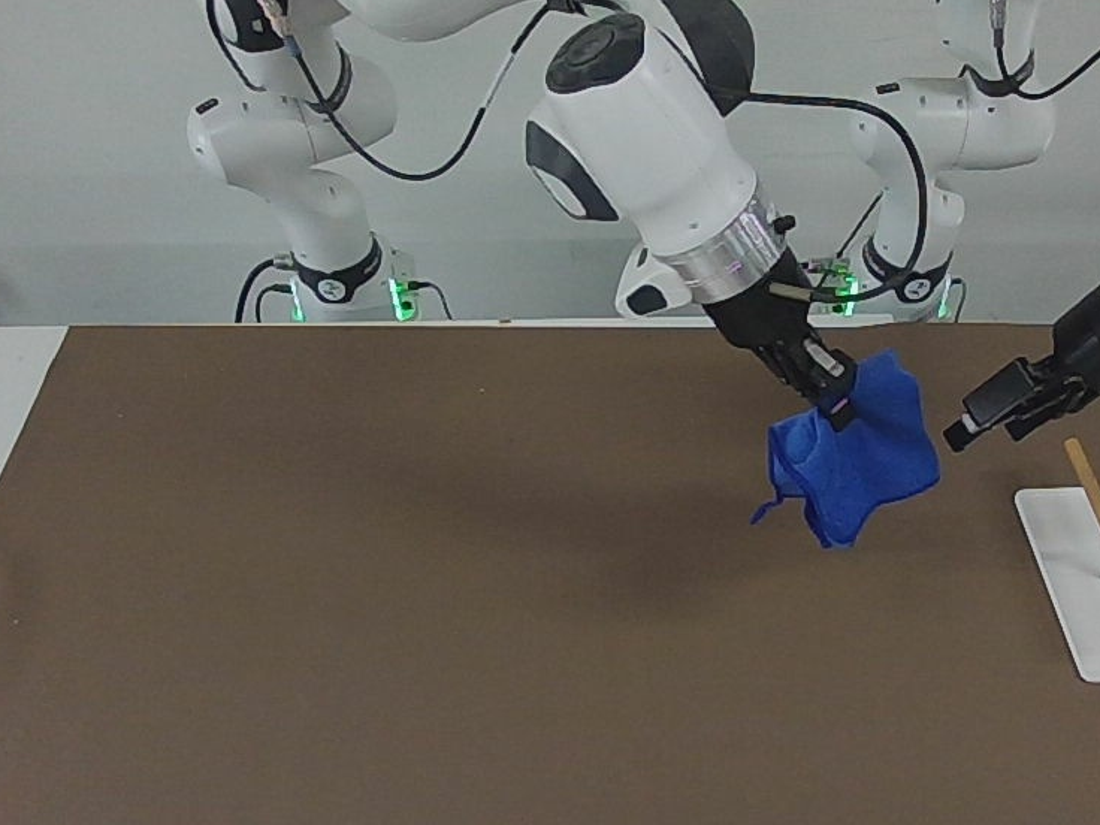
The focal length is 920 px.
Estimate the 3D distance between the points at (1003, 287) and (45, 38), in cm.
189.9
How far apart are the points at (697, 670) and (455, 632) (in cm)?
25.8
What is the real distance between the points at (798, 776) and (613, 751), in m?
0.181
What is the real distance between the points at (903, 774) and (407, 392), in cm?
73.7
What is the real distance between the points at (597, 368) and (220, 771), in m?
0.644
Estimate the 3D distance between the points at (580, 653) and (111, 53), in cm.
135.5
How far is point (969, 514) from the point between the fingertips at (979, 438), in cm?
28.8
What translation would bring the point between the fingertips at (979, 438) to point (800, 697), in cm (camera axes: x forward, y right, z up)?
13.3, -13.3, -25.5
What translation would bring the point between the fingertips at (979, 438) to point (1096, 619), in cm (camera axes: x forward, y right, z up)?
18.5, 19.6, -18.2
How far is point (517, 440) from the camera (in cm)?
112.8
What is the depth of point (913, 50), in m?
1.598
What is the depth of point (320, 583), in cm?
100.1
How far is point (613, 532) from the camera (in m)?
1.048
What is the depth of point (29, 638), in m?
0.954
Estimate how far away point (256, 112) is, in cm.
106.6
